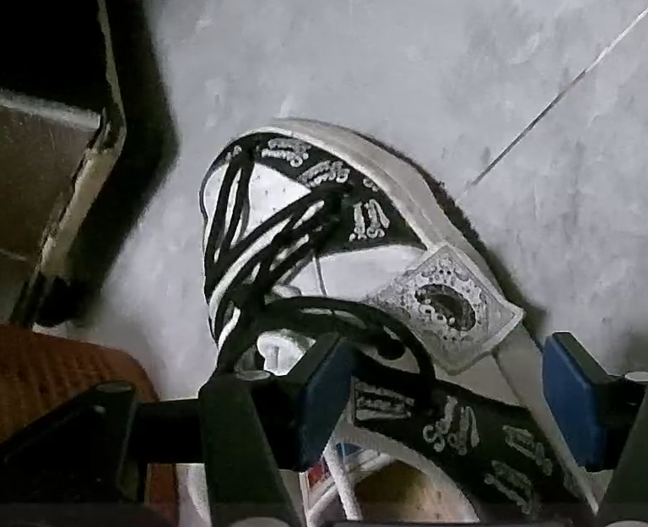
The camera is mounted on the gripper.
Q: I'd like the distance from the camera to point column 261, row 521. (in centimetres) No need to be exact. Don't use digits.
A: six centimetres
Q: is point column 553, row 293 more distant from the lens than point column 235, row 84
Return a boolean.
A: false
Q: How far back from the lens is point column 267, row 323? (in centimetres) No need to be exact. Don't use digits.
A: twenty centimetres
Q: What's the depth of point column 242, row 305 in this frame? (in centimetres) No need to be exact. Don't use digits.
A: twenty-four centimetres
Q: In the actual world, point column 477, row 367 is how far from point column 235, row 84? (in centimetres) No need to be exact. Don't use digits.
A: thirty centimetres
